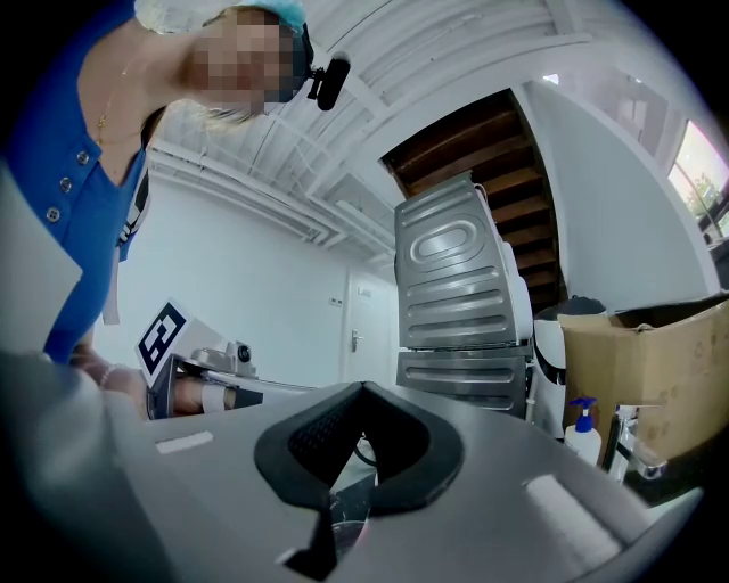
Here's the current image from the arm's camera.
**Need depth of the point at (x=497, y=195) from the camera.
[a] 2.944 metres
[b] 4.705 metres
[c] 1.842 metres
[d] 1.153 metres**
[d]

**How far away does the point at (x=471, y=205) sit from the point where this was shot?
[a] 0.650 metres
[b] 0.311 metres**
[a]

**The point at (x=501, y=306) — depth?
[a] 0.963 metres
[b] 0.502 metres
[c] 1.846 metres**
[b]

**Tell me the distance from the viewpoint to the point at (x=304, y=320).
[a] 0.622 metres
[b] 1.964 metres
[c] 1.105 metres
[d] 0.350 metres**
[b]

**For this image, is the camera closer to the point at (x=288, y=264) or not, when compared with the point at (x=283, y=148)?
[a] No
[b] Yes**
[a]

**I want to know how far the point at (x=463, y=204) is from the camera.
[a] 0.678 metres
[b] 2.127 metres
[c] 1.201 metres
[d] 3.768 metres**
[a]

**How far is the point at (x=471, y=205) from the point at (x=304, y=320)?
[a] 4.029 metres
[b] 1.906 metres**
[b]

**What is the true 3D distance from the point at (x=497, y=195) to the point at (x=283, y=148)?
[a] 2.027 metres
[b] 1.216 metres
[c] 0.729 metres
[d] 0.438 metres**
[a]

